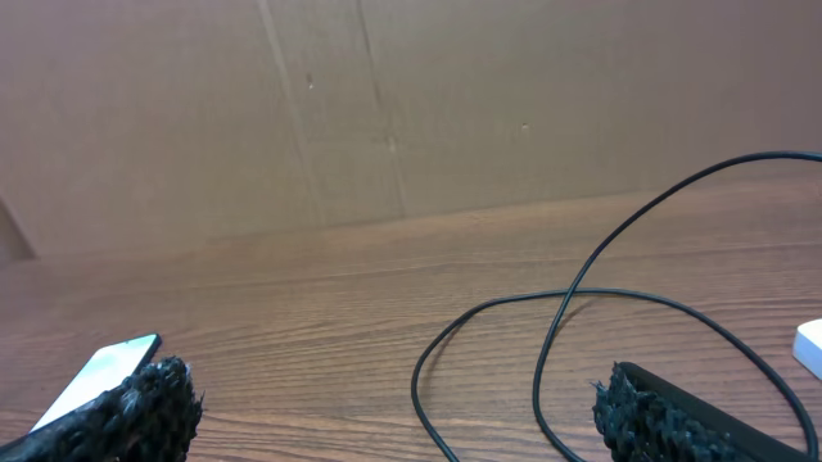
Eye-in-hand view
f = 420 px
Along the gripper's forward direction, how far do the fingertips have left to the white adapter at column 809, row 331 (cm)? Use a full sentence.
Looking down the gripper's axis, the fingertips are behind the white adapter at column 809, row 331 by 15.7 centimetres.

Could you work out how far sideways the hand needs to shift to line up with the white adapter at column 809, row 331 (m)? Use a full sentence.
The left/right displacement of the white adapter at column 809, row 331 relative to the tool tip is 0.272 metres right.

